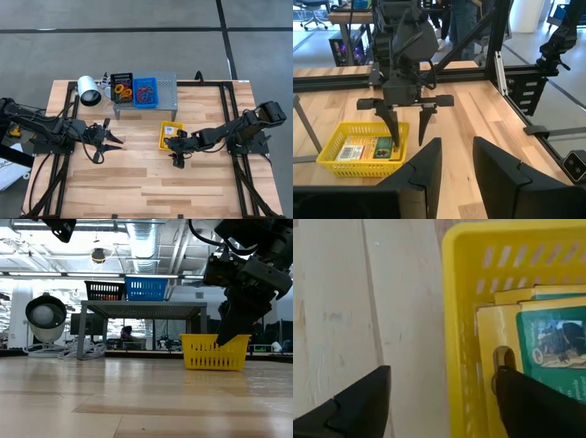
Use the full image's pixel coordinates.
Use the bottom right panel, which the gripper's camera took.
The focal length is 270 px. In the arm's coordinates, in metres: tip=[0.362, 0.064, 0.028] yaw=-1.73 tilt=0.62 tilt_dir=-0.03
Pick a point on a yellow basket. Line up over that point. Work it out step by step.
Yellow basket: pixel (461, 329)
Where the gripper would land: (443, 375)
Error right in the picture ~ 0.007 m
Error up in the picture ~ 0.016 m
Picture right, in the arm's axes = (cos(yaw), sin(yaw)) = (cos(-1.73), sin(-1.73)) = (-0.159, -0.987)
Picture up, in the arm's axes = (-sin(yaw), cos(yaw)) = (0.987, -0.159)
Move = error right * picture right + error up * picture up = 0.007 * (-0.159, -0.987) + 0.016 * (0.987, -0.159) = (0.015, -0.009) m
Goal = tip + move = (0.362, 0.064) + (0.015, -0.009) = (0.377, 0.055) m
Length of the move = sqrt(0.015**2 + (-0.009)**2) = 0.017 m
Lined up before moving (within 0.02 m)? 0.017 < 0.02, so yes
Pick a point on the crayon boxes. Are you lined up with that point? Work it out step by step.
Crayon boxes: pixel (584, 353)
Where the gripper would land: (443, 375)
Error right in the picture ~ 0.059 m
Error up in the picture ~ 0.009 m
Picture right, in the arm's axes = (cos(yaw), sin(yaw)) = (cos(-1.73), sin(-1.73)) = (-0.159, -0.987)
Picture up, in the arm's axes = (-sin(yaw), cos(yaw)) = (0.987, -0.159)
Move = error right * picture right + error up * picture up = 0.059 * (-0.159, -0.987) + 0.009 * (0.987, -0.159) = (0.000, -0.060) m
Goal = tip + move = (0.362, 0.064) + (0.000, -0.060) = (0.362, 0.004) m
Length of the move = sqrt(0.000**2 + (-0.060)**2) = 0.060 m
Lined up (within 0.02 m)? 0.060 >= 0.02, so no
